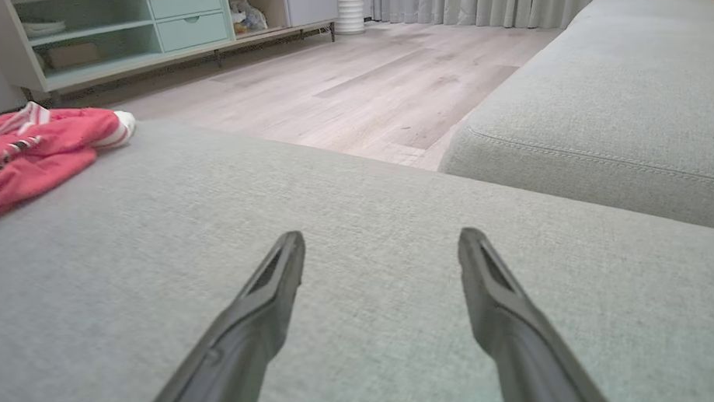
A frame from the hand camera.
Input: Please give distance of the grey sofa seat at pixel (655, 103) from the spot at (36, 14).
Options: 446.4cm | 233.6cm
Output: 233.6cm
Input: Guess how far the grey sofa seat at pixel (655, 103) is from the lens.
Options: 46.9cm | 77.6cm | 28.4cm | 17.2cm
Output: 46.9cm
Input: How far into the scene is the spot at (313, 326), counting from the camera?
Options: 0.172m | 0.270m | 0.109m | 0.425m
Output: 0.172m
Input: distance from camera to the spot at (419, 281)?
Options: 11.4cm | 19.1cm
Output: 19.1cm
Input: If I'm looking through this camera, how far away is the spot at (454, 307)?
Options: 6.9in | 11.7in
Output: 6.9in
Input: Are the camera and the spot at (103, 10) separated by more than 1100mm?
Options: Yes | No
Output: Yes
